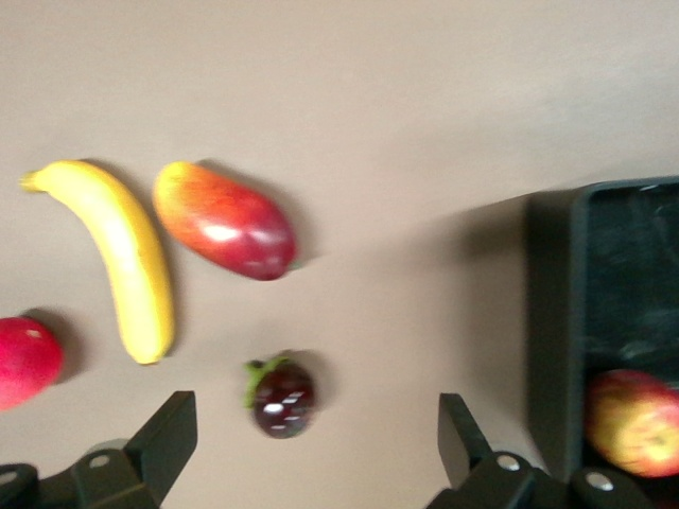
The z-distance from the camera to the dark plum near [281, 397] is 32.4 cm.
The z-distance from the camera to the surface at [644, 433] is 29.7 cm.
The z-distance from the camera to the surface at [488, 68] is 31.5 cm.
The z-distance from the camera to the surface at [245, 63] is 32.4 cm.
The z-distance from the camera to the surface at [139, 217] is 33.6 cm.
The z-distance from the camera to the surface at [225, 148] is 33.8 cm.
